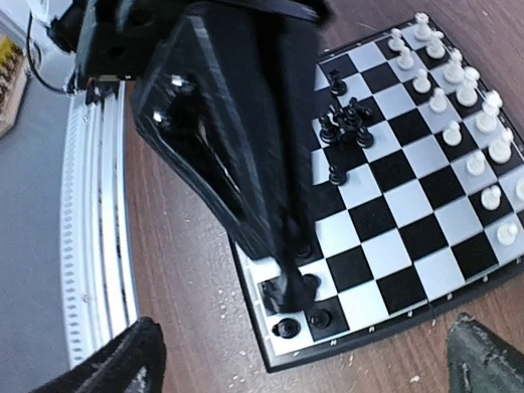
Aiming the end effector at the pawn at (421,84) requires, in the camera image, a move up.
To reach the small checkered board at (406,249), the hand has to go right.
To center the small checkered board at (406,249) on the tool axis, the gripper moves 8.3 cm to the right and 8.1 cm down.
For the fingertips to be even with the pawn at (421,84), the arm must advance 24.3 cm.
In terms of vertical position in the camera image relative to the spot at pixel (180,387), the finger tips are further up.
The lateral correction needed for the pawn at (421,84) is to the right.
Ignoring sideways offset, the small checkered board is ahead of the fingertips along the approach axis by 14.1 cm.
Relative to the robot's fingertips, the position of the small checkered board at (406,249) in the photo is higher.
